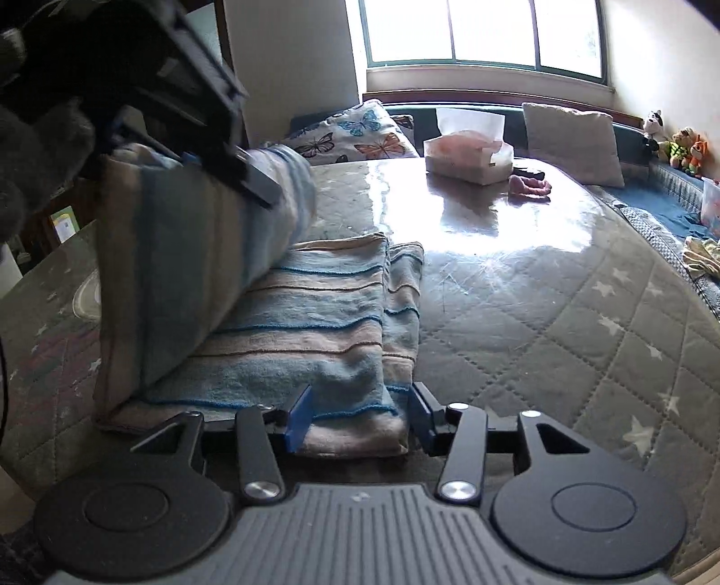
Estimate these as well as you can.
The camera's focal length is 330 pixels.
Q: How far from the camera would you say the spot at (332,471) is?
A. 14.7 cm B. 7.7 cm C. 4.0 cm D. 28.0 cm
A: A
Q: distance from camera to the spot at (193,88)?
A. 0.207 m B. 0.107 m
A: B
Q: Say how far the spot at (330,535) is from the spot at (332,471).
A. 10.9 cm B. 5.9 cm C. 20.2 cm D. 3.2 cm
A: A
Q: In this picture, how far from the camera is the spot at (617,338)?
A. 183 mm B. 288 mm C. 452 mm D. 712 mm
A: A
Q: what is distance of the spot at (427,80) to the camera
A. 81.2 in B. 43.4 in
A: A
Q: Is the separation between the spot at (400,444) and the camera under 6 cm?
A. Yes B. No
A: B
